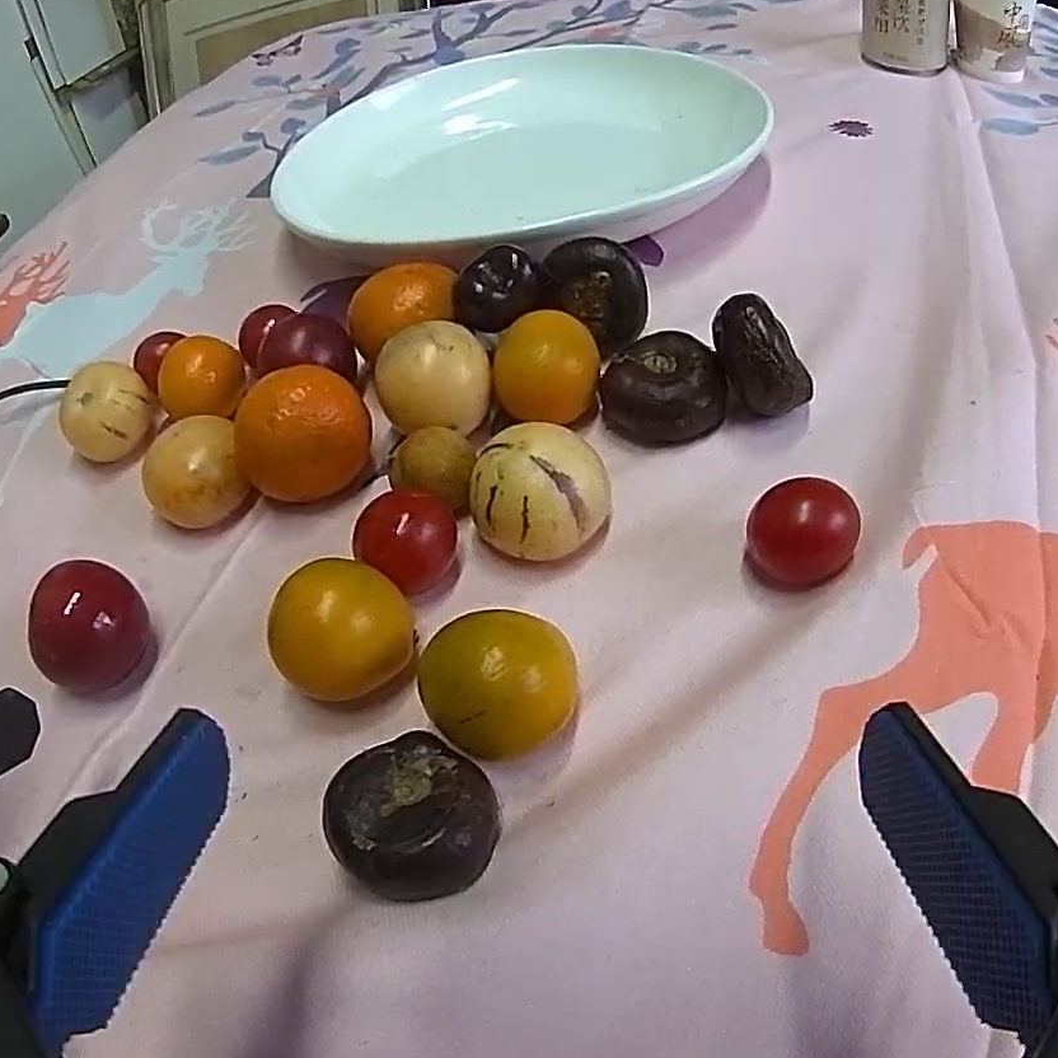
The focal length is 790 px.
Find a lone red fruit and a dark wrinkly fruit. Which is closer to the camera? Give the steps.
Lone red fruit: at (801, 528), depth ~ 19.9 cm
Dark wrinkly fruit: at (413, 815), depth ~ 16.2 cm
Compare the depths: 16.2 < 19.9
Closer: dark wrinkly fruit
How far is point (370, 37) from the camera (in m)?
0.639
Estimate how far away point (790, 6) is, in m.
0.562
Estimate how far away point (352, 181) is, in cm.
40.3
